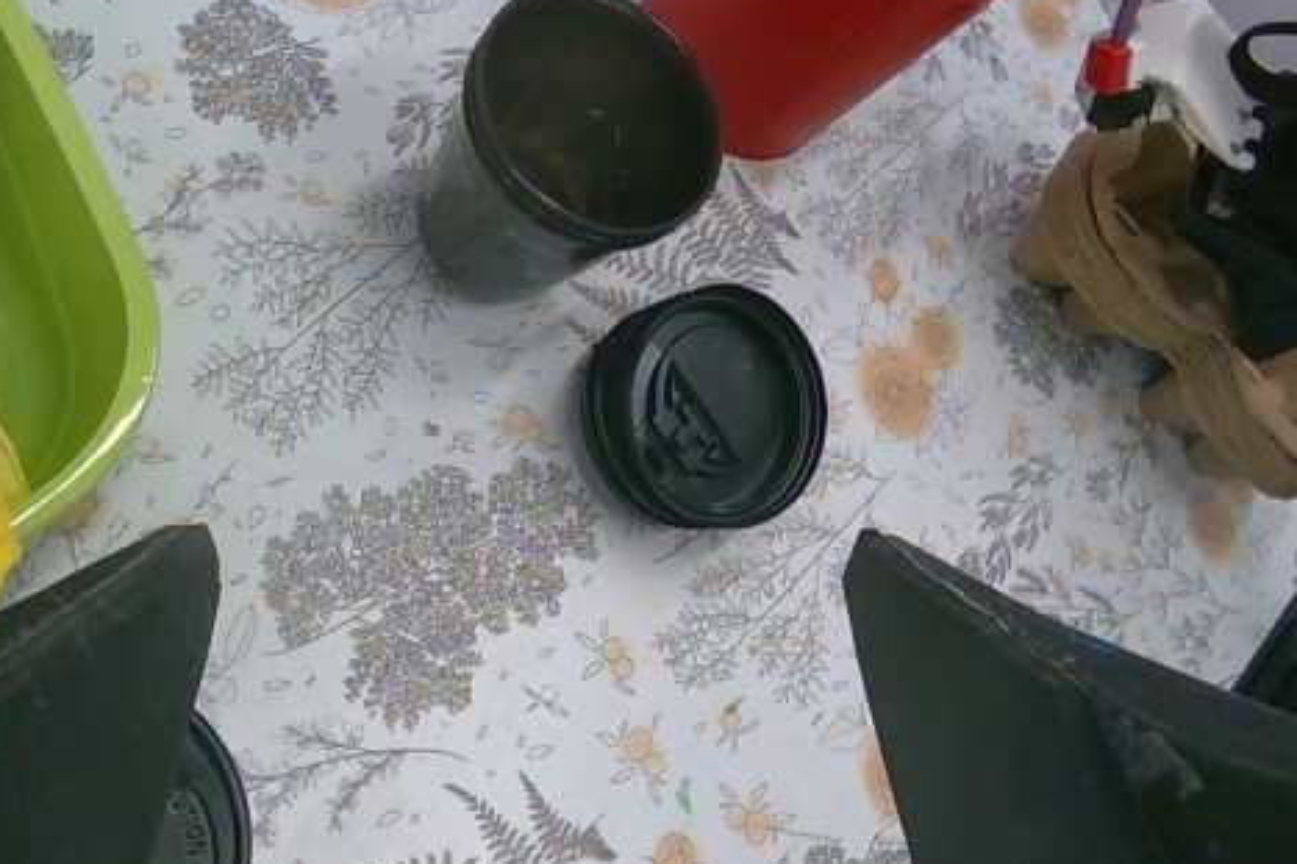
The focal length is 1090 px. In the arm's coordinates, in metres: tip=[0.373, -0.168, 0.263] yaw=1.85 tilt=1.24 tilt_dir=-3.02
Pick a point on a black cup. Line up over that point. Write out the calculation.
Black cup: at (579, 151)
Going straight down, the gripper lands at: (230, 690)
Error right in the image ~ 0.103 m
Error up in the image ~ 0.202 m
Image right, in the arm's axes = (cos(yaw), sin(yaw)) = (cos(1.85), sin(1.85)) = (-0.276, 0.961)
Image up, in the arm's axes = (-sin(yaw), cos(yaw)) = (-0.961, -0.276)
Move = error right * image right + error up * image up = 0.103 * (-0.276, 0.961) + 0.202 * (-0.961, -0.276) = (-0.223, 0.043) m
Target = tip + move = (0.373, -0.168) + (-0.223, 0.043) = (0.150, -0.125) m
Length of the move = sqrt((-0.223)**2 + 0.043**2) = 0.227 m
Lined up to begin with (within 0.02 m)? 0.227 >= 0.02, so no
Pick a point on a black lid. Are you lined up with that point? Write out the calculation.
Black lid: at (704, 387)
Going straight down, the gripper lands at: (230, 690)
Error right in the image ~ 0.162 m
Error up in the image ~ 0.119 m
Image right, in the arm's axes = (cos(yaw), sin(yaw)) = (cos(1.85), sin(1.85)) = (-0.276, 0.961)
Image up, in the arm's axes = (-sin(yaw), cos(yaw)) = (-0.961, -0.276)
Move = error right * image right + error up * image up = 0.162 * (-0.276, 0.961) + 0.119 * (-0.961, -0.276) = (-0.159, 0.123) m
Target = tip + move = (0.373, -0.168) + (-0.159, 0.123) = (0.214, -0.045) m
Length of the move = sqrt((-0.159)**2 + 0.123**2) = 0.201 m
Lined up (within 0.02 m)? 0.201 >= 0.02, so no
